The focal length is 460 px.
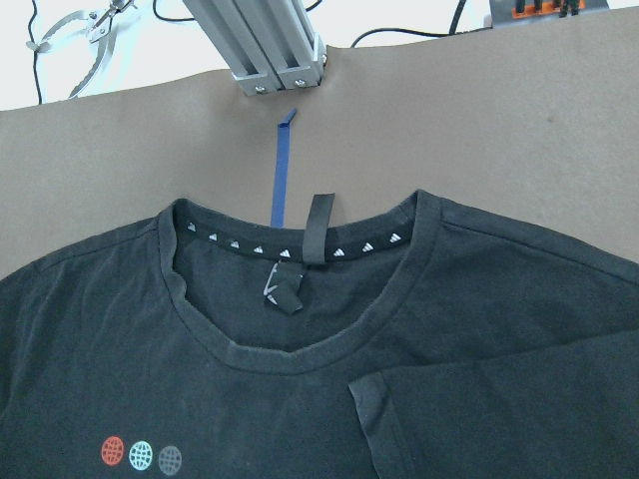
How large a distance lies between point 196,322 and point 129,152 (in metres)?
0.172

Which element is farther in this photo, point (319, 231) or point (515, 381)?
point (319, 231)

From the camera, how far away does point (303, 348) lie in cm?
30.3

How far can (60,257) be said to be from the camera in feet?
1.265

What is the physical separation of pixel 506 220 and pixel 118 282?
0.947ft

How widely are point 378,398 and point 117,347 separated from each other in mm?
200

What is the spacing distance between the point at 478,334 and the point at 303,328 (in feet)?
0.364

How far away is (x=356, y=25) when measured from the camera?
1.655 feet

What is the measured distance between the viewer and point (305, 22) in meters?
0.318

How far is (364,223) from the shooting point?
0.316m

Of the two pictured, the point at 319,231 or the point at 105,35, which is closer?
the point at 319,231

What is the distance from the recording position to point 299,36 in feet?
1.026

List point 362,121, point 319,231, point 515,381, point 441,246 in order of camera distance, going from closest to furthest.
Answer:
point 515,381
point 441,246
point 319,231
point 362,121

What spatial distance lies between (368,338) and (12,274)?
1.034ft

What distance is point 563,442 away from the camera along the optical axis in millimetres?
245

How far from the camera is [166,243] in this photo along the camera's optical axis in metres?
0.353

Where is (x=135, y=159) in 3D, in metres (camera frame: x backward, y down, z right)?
(-0.398, -0.068, -0.160)

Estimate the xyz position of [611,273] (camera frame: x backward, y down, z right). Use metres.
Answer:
(-0.264, 0.021, 0.167)

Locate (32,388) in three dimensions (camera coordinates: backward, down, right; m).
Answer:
(-0.351, 0.115, -0.220)

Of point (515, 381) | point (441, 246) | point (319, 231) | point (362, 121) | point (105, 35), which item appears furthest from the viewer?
point (105, 35)

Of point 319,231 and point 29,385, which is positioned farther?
point 29,385

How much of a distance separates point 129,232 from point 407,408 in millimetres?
252

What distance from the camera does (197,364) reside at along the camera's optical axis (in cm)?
32.2
